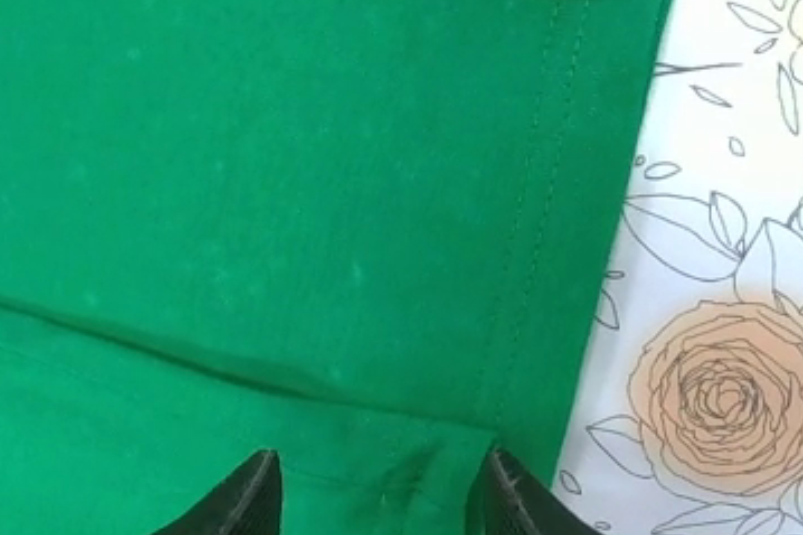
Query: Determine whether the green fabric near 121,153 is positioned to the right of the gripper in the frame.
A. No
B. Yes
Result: A
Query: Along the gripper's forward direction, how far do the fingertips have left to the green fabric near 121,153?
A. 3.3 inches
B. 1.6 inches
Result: A
